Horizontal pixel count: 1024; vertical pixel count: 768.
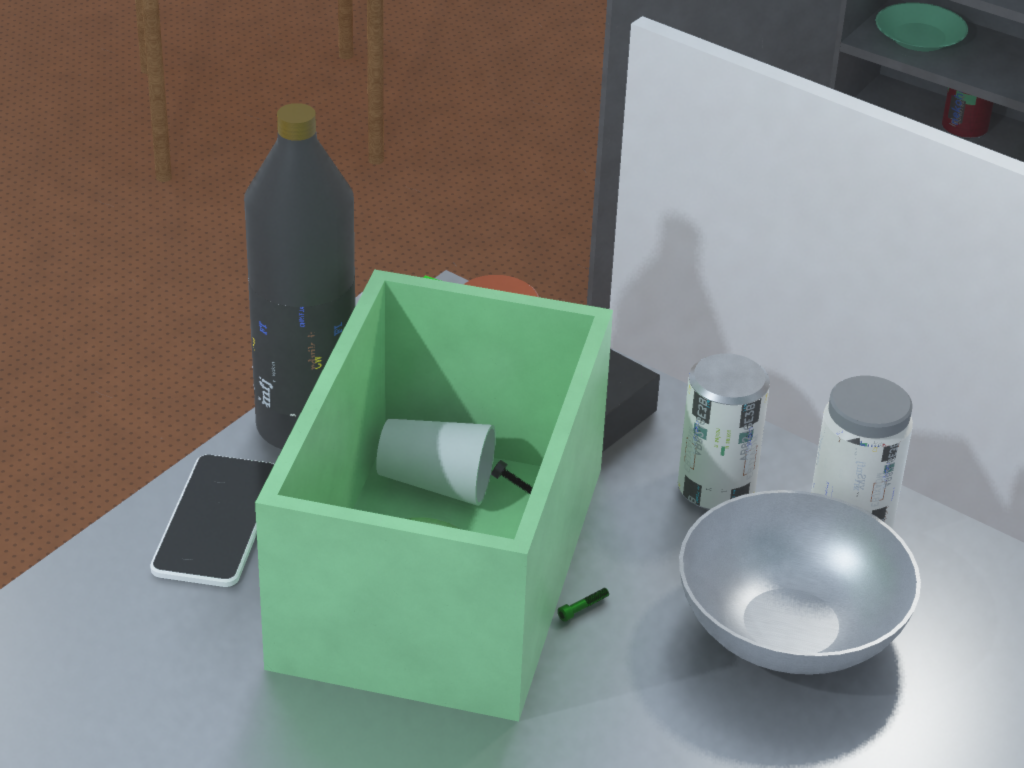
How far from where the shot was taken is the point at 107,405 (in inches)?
131.77

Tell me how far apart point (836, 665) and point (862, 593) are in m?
0.121

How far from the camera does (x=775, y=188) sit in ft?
7.205

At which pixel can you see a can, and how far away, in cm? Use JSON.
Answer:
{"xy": [722, 429], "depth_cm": 176.0}

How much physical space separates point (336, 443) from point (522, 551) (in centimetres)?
24.6

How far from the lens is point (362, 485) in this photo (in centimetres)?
182.1

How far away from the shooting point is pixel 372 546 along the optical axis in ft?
5.091

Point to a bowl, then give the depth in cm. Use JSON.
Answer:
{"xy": [798, 580], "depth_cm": 174.8}

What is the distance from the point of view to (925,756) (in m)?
1.611

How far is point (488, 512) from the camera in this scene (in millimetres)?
1804

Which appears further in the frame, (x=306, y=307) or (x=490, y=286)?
(x=490, y=286)

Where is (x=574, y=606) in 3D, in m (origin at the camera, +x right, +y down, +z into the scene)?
(0.049, 0.175, 1.710)

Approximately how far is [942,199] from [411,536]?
777 mm

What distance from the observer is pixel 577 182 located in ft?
12.746

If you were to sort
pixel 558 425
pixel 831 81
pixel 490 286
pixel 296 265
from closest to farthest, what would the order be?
pixel 558 425 < pixel 296 265 < pixel 490 286 < pixel 831 81

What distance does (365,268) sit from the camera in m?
3.655

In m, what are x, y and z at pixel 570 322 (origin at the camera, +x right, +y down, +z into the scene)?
(0.047, -0.050, 1.753)

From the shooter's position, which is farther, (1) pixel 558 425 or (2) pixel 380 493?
(2) pixel 380 493

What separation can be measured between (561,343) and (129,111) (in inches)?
95.40
